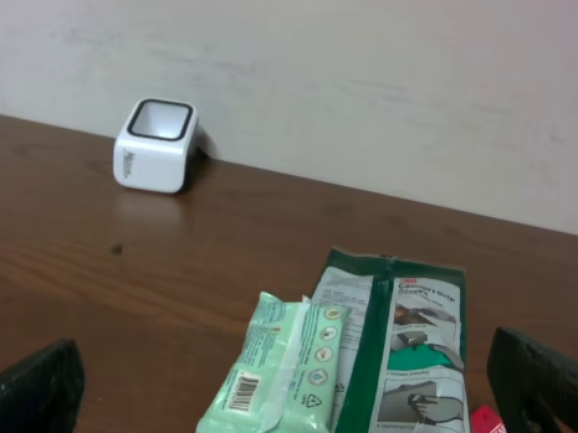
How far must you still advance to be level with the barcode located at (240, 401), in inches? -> Roughly 4.4 inches ahead of the tips.
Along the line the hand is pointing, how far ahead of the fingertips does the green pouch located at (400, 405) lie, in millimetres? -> 109 millimetres from the fingertips.
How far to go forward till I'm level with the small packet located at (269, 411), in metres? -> Approximately 0.103 metres.
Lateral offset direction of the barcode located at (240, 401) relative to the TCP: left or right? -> The answer is left.
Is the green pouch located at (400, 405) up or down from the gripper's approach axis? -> The gripper should go down.
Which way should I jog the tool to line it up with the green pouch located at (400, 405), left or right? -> Right, that's it.
